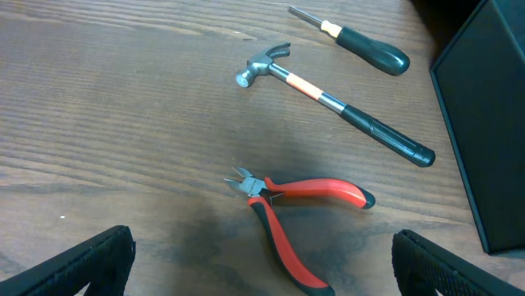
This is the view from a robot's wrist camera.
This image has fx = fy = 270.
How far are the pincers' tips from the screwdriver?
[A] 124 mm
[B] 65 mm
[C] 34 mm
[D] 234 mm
[D]

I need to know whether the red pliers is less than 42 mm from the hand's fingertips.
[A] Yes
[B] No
[B]

